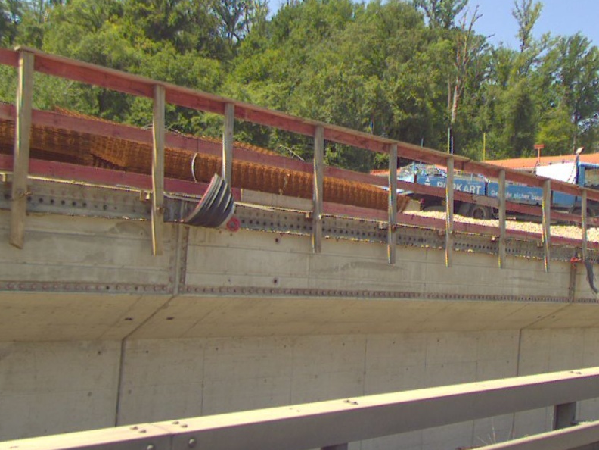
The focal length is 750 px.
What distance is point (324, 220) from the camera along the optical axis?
1097cm

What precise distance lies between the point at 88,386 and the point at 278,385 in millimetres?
3239

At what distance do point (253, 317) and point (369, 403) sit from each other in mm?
3544

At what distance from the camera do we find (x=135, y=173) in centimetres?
868

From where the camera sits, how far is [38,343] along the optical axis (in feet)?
29.9

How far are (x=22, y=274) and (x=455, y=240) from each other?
7.75 m

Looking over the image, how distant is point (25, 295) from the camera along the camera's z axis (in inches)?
315

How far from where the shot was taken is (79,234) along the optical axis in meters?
8.33

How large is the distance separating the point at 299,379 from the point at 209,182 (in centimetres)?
424

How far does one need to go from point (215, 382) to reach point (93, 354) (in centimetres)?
202

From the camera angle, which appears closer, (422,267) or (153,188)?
(153,188)

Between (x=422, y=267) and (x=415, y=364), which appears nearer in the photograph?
(x=422, y=267)

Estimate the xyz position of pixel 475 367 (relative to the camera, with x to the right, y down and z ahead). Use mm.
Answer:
(3646, 2846, 15376)

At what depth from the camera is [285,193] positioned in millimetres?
11839

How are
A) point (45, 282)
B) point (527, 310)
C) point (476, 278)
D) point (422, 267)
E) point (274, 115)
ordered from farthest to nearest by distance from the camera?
point (527, 310) → point (476, 278) → point (422, 267) → point (274, 115) → point (45, 282)

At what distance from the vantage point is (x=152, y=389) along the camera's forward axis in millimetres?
10183

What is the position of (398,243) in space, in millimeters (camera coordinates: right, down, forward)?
(1581, 289, 12044)

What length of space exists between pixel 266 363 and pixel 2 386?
407 cm

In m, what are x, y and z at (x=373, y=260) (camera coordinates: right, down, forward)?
(1.15, 0.54, 11.60)

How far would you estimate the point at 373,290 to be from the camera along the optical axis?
11645 millimetres

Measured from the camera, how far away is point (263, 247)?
10141mm

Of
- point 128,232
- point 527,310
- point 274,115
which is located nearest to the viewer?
point 128,232

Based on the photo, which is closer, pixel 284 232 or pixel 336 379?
pixel 284 232
